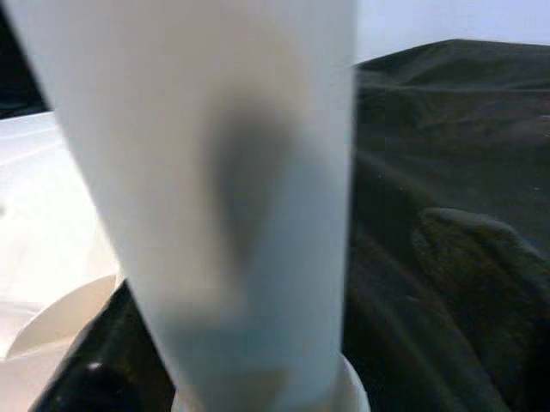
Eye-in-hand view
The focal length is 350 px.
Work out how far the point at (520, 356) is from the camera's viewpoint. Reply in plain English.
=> The point at (520, 356) appears at a camera distance of 6.3 cm.
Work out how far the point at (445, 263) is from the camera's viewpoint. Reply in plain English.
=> The point at (445, 263) appears at a camera distance of 8.8 cm.
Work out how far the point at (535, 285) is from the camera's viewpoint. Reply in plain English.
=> The point at (535, 285) appears at a camera distance of 6.0 cm.
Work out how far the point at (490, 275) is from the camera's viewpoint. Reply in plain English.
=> The point at (490, 275) appears at a camera distance of 7.1 cm.
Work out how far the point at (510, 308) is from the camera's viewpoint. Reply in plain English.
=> The point at (510, 308) appears at a camera distance of 6.5 cm.
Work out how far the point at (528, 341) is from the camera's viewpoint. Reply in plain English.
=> The point at (528, 341) appears at a camera distance of 6.1 cm.
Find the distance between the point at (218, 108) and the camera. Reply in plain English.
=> The z-distance from the camera to the point at (218, 108) is 8.8 cm.
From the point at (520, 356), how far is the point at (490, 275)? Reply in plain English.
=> The straight-line distance between the point at (520, 356) and the point at (490, 275) is 1.5 cm.
